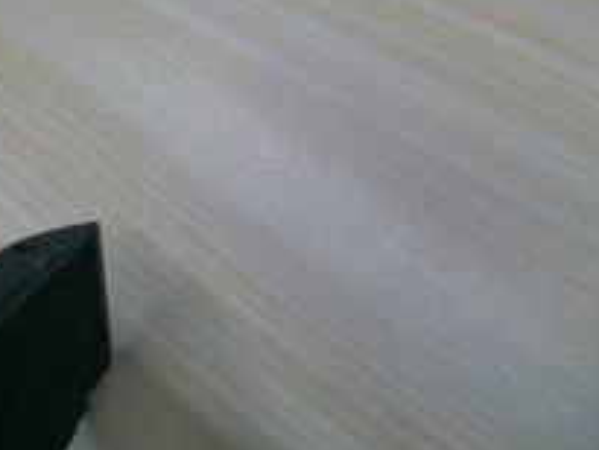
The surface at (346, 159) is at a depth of 11.4 centimeters.
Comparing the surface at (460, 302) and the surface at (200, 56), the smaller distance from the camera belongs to the surface at (460, 302).
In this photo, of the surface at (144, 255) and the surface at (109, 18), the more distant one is the surface at (109, 18).
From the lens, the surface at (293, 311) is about 10.3 centimeters away.
